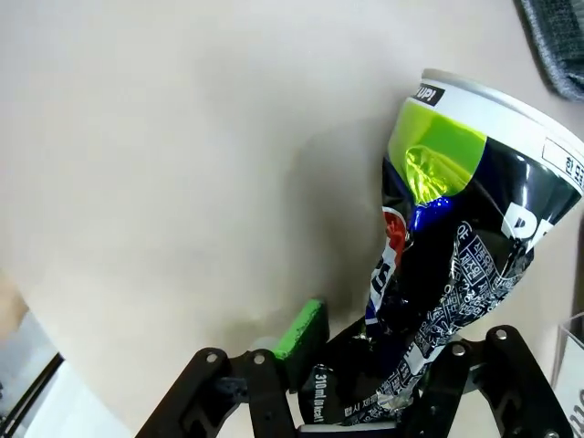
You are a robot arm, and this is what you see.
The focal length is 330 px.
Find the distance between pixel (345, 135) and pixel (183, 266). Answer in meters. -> 0.097 meters
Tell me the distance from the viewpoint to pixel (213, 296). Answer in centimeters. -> 16.0 centimeters
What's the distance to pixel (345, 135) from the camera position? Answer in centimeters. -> 12.6 centimeters
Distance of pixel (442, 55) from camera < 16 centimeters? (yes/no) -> yes
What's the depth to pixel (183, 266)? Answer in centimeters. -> 15.6 centimeters
